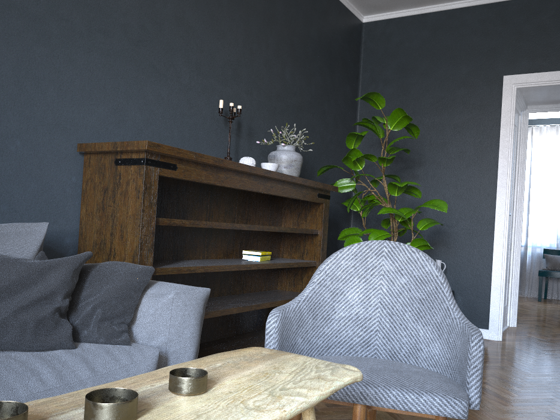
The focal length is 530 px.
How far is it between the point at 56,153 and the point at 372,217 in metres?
3.35

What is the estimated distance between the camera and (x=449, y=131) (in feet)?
15.9

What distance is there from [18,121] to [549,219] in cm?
821

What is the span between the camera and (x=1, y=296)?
1558 millimetres

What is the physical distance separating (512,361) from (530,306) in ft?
12.6

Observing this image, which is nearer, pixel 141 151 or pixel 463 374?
pixel 463 374

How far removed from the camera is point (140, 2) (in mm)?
2854

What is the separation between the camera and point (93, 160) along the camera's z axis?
2.51m

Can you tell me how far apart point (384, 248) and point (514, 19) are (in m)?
3.67

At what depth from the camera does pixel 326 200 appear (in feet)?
12.7

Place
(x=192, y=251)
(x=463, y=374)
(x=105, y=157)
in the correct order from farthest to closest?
(x=192, y=251) > (x=105, y=157) > (x=463, y=374)

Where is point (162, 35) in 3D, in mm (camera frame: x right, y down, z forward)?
(-654, -967, 2996)

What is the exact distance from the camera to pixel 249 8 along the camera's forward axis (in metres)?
3.70

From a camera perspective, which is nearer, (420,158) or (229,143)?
(229,143)

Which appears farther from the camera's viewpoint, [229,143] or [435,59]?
[435,59]

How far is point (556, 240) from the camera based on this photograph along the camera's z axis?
832cm

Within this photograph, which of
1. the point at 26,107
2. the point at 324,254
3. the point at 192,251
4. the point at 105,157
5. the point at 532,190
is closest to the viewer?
the point at 26,107

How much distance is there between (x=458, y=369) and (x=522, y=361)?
8.32 feet

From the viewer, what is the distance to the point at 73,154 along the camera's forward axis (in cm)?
252

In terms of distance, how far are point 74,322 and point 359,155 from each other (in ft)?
8.80

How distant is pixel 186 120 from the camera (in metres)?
3.18

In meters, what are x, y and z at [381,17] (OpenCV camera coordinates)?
(0.99, -1.88, 5.25)

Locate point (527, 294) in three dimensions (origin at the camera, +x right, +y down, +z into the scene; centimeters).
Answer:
(402, 137, 853)
